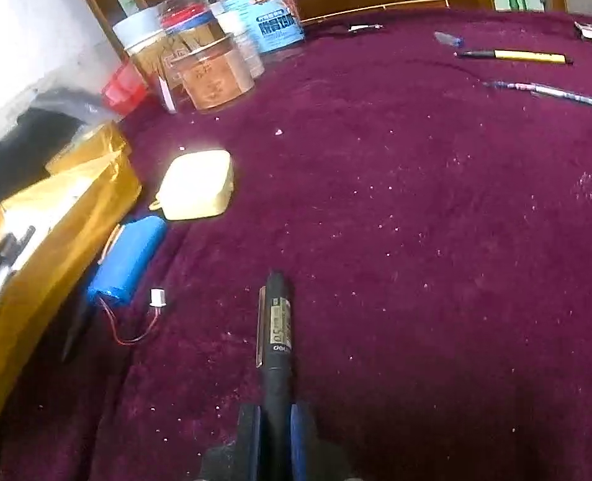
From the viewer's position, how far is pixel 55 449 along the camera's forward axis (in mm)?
132

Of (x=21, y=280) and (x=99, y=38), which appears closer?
(x=21, y=280)

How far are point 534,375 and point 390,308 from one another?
0.202 ft

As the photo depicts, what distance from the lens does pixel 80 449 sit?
0.130 m

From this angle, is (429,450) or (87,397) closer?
(429,450)

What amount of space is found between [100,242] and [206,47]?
255mm

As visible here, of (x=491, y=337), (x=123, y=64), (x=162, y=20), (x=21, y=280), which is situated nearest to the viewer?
(x=491, y=337)

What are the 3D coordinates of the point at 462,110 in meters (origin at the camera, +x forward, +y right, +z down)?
(0.259, 0.125, -0.103)

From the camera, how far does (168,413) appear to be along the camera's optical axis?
13.6 centimetres

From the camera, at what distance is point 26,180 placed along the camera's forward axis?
42.65 inches

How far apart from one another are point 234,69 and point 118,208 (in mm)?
230

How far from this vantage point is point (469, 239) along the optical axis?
160 millimetres

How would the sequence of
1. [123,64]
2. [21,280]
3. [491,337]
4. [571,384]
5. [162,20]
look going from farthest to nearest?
[123,64] → [162,20] → [21,280] → [491,337] → [571,384]

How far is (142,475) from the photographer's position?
0.115 m

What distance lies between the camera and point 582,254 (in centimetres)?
13.3

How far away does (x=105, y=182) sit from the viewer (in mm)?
266

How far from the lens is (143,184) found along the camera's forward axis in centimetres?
33.4

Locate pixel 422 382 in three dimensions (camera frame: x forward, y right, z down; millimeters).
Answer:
(116, 43, 46)

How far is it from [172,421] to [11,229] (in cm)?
36.7

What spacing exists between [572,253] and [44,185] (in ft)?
1.394

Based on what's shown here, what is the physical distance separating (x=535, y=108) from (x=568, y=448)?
0.813ft

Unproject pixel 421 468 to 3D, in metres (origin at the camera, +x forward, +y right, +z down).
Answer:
(0.094, 0.039, 0.065)

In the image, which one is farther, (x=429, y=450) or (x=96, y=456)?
(x=96, y=456)
